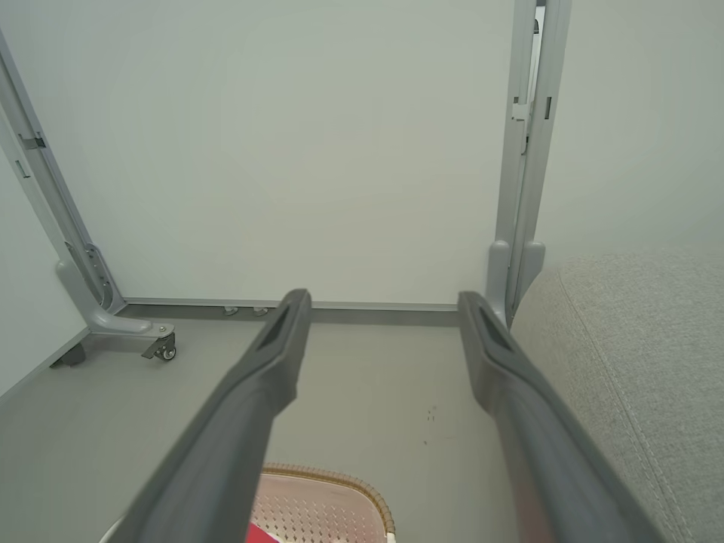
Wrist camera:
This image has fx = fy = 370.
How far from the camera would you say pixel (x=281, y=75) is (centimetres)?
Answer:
Close to 65.8 cm.
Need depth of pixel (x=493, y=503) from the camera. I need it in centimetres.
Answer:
Depth: 52.3 cm.
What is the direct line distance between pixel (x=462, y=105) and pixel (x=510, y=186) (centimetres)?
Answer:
I'd say 17.5 cm.
